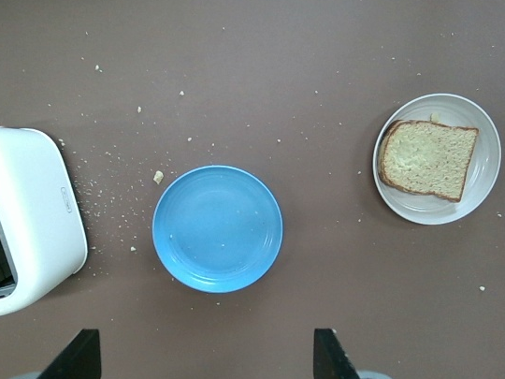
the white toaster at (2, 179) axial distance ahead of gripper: 24.1 centimeters
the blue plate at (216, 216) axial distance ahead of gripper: 40.3 centimeters
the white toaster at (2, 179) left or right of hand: left
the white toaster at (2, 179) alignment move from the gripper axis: 24.4 centimeters left, 6.4 centimeters up
